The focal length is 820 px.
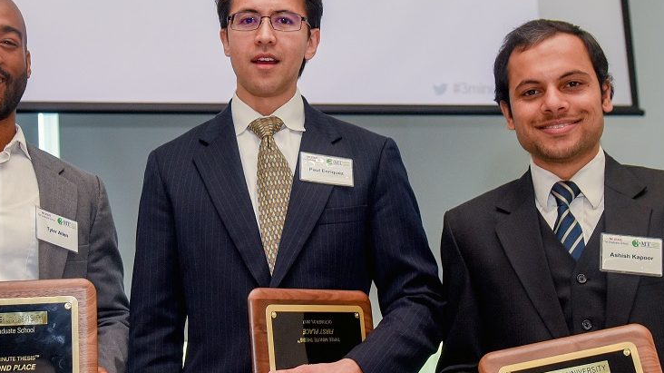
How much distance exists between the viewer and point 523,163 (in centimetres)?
359

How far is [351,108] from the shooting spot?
10.1 ft

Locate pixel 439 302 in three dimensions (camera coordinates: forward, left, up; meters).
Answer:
(1.92, -0.25, -0.27)

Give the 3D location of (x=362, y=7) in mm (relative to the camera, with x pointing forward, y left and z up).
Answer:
(3206, -116, 690)

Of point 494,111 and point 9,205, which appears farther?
point 494,111

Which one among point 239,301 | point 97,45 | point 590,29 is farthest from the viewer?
point 590,29

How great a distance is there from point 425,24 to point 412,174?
0.62m

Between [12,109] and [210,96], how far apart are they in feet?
3.13

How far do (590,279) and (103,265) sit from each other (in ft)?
3.92

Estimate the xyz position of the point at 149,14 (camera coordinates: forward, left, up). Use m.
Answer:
(2.98, 0.67, 0.63)

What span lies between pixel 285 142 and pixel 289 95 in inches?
5.5

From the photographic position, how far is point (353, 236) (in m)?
1.90

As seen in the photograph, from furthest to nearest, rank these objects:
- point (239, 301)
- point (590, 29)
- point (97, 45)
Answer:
1. point (590, 29)
2. point (97, 45)
3. point (239, 301)

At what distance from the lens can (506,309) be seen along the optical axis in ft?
6.15

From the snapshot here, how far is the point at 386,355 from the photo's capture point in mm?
1721

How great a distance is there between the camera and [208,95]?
2993 mm

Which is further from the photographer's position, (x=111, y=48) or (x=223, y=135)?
(x=111, y=48)

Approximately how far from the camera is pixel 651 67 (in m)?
3.84

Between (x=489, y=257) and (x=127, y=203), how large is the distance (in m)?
1.69

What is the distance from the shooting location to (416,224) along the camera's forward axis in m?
1.94

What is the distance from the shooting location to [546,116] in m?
1.98

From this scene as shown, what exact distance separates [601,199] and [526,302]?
1.05 feet

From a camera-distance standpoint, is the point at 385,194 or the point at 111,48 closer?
the point at 385,194
